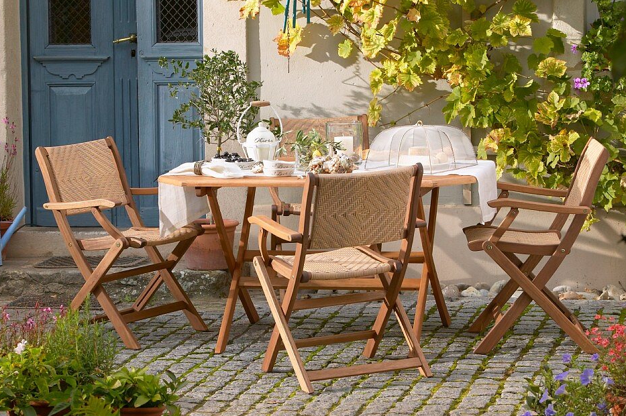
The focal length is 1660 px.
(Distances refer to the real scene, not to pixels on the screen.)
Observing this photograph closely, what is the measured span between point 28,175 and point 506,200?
5.82 meters

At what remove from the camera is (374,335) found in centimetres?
828

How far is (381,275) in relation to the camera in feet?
26.8

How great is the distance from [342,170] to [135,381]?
337cm

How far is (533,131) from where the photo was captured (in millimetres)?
11604

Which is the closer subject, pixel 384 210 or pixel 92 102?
pixel 384 210

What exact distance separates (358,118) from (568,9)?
177 centimetres

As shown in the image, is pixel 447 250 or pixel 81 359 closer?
pixel 81 359

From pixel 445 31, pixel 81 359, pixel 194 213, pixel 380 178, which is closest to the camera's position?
pixel 81 359

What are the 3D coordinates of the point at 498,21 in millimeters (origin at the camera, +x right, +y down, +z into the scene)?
(1280, -1282, 11451)

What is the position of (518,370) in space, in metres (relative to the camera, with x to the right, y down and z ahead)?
(1.00, 0.79, 8.04)

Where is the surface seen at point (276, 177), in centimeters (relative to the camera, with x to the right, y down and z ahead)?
(-19, -16, 864)

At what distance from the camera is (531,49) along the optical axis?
11830 millimetres

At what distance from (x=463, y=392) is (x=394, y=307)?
0.80 m

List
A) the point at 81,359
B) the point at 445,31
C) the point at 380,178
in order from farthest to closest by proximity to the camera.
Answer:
the point at 445,31
the point at 380,178
the point at 81,359

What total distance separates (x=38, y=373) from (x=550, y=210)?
356cm

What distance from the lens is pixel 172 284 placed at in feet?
31.8

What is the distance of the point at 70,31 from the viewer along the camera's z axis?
13576mm

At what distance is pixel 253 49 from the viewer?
12285 mm

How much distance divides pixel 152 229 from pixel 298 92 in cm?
275

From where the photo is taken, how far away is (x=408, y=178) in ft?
24.8

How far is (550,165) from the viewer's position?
38.3ft

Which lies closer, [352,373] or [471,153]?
[352,373]
